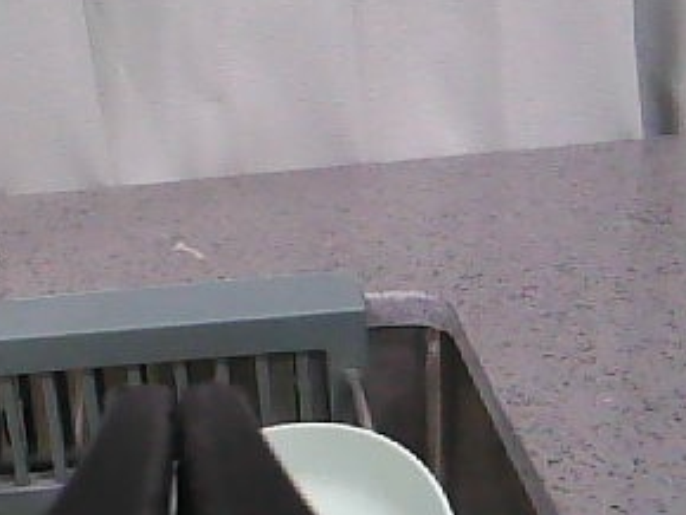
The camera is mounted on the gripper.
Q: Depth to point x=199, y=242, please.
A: Around 21.7 in
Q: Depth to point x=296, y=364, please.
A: Around 18.9 in
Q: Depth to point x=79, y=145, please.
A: Around 24.6 in
